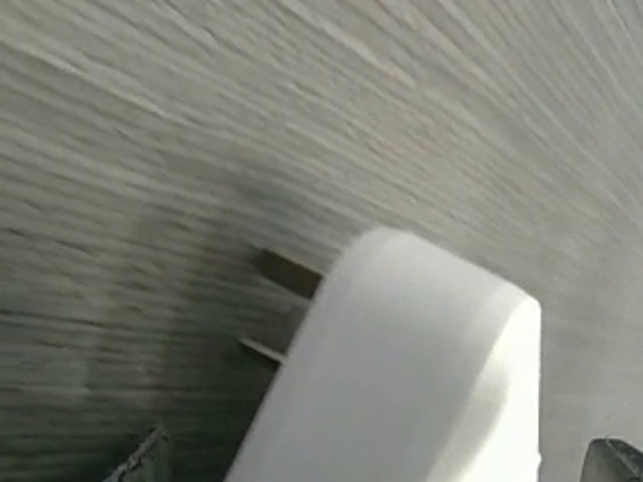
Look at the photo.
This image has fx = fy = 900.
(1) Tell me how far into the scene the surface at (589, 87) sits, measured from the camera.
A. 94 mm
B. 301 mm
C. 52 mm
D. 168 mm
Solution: B.
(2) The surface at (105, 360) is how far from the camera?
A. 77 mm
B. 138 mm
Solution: B.
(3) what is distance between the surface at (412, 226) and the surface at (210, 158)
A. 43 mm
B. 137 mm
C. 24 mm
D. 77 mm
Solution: D.
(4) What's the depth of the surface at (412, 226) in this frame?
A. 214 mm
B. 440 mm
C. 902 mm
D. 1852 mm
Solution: A.
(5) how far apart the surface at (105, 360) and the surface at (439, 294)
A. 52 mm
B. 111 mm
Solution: A.
